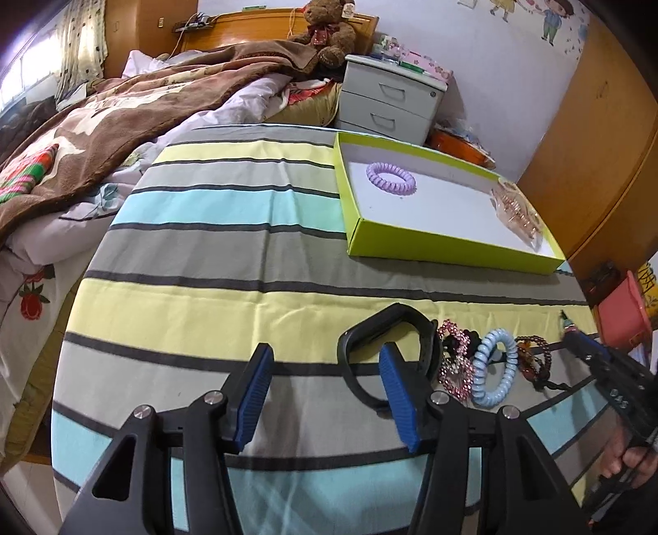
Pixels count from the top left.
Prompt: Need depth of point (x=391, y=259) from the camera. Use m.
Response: around 0.189 m

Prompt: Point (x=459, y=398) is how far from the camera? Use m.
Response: around 0.130 m

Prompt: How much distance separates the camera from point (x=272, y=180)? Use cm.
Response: around 22.0 cm

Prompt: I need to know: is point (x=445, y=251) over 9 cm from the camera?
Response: yes

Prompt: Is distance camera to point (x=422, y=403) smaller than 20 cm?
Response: yes

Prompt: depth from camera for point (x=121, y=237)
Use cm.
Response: around 15.7 cm

